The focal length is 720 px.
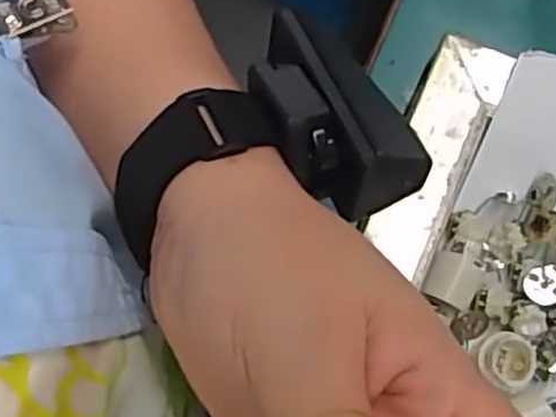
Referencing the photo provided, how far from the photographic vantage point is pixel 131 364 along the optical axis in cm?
22.2

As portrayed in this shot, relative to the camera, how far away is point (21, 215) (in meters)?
0.175

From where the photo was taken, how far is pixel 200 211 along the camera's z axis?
19.4 cm

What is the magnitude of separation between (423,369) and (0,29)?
14.5cm

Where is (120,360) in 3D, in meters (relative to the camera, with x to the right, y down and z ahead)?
(-0.046, 0.044, 0.213)

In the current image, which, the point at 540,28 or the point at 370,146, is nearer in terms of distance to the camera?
the point at 370,146

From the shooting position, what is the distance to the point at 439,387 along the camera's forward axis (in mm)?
168

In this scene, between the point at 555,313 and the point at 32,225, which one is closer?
the point at 32,225

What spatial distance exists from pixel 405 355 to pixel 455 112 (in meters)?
0.152

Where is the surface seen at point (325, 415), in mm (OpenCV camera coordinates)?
(10, 46, 160)

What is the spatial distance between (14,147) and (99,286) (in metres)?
0.044

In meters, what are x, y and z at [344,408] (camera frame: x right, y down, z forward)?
(0.015, 0.045, 0.161)

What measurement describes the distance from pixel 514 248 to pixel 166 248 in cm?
14.9

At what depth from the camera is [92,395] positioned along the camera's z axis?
0.653 ft

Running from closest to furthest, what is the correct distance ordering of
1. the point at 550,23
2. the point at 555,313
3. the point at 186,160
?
the point at 186,160, the point at 555,313, the point at 550,23

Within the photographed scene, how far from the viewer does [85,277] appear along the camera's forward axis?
193 millimetres

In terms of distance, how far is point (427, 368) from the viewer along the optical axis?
0.558 feet

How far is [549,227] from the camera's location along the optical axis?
0.283 meters

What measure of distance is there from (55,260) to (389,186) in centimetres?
10.3

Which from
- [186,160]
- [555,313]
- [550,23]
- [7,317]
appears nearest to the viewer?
[7,317]

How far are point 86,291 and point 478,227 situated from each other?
0.541 ft

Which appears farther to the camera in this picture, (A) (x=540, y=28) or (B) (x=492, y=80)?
(A) (x=540, y=28)

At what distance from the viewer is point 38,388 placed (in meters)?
0.176
